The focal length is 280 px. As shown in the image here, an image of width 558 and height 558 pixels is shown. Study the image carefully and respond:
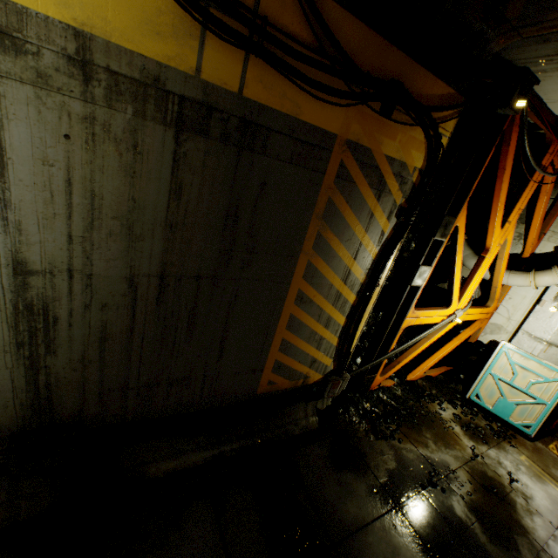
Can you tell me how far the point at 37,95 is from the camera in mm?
2189

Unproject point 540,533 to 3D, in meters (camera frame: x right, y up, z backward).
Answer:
(4.89, -4.74, -5.20)

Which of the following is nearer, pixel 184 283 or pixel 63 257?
pixel 63 257

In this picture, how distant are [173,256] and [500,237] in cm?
753

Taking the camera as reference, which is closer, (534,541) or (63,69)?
(63,69)

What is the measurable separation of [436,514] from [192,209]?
654cm

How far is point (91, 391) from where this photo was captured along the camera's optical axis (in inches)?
141

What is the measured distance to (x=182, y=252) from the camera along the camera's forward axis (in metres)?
3.30

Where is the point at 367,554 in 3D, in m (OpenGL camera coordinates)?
(1.32, -4.11, -4.17)

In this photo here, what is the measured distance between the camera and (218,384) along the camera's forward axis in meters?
4.59

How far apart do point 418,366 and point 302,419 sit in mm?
4426

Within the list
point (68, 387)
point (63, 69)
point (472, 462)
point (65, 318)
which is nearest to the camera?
point (63, 69)

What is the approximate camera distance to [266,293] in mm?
4164

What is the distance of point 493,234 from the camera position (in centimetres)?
657

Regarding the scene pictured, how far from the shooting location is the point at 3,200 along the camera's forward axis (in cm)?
238

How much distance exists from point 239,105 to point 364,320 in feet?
14.4

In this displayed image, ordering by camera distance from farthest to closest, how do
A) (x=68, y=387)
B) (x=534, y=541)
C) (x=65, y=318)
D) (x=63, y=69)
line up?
1. (x=534, y=541)
2. (x=68, y=387)
3. (x=65, y=318)
4. (x=63, y=69)

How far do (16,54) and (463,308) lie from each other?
9.14 metres

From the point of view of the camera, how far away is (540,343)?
7578mm

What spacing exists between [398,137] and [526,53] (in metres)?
2.13

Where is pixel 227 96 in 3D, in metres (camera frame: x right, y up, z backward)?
(-0.52, 1.82, -2.78)

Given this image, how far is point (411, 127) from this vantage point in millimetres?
3994

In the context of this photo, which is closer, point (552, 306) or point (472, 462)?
point (472, 462)
